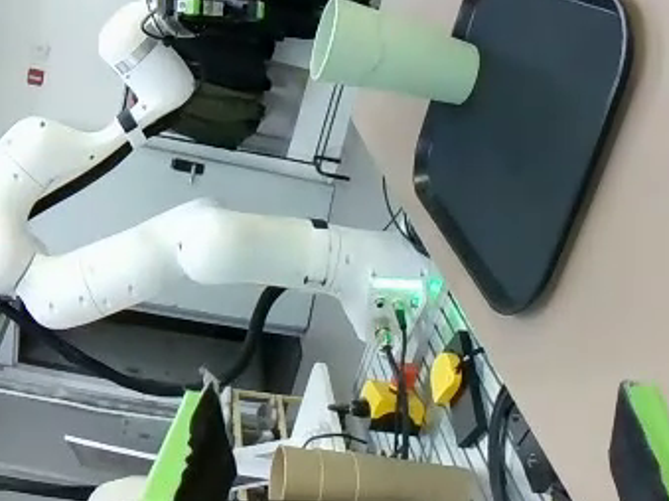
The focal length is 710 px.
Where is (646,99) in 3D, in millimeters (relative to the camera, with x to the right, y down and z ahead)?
(204, -98, 431)

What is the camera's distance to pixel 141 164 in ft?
14.496

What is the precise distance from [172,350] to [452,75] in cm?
544.7

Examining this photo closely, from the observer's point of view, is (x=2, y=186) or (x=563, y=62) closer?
(x=563, y=62)

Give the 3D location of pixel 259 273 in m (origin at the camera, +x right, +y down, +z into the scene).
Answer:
(-0.109, 0.034, 1.035)

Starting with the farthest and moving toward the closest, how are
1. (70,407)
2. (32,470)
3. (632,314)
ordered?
(70,407)
(32,470)
(632,314)

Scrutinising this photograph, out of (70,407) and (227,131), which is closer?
(70,407)

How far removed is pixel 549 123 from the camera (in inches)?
21.43

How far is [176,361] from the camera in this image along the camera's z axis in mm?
5788

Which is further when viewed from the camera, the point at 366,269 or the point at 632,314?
the point at 366,269

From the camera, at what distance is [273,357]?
5.562m

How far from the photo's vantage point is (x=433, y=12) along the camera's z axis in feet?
2.833

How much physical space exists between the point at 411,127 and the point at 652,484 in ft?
2.617

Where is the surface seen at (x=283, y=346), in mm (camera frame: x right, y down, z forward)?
(-397, 732, 5423)

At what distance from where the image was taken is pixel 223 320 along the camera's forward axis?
486.0cm

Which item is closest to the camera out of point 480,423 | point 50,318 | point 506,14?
point 506,14

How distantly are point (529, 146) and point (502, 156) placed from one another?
0.168 ft

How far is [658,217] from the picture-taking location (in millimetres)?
405

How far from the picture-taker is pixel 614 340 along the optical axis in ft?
1.412

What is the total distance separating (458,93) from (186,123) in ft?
11.951

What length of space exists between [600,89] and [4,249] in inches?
34.10

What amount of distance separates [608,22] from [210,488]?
46.4 cm

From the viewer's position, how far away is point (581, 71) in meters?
0.509
